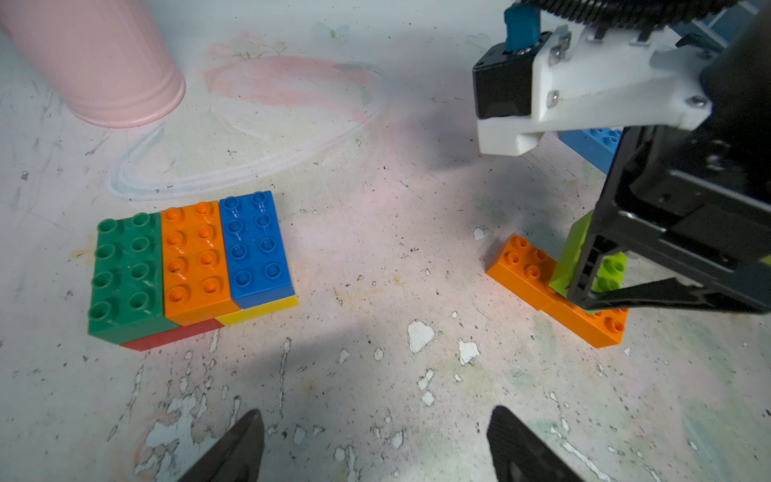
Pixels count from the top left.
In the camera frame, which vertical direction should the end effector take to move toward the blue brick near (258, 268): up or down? up
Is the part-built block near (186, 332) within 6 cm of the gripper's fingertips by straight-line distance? Nope
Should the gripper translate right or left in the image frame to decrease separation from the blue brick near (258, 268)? left
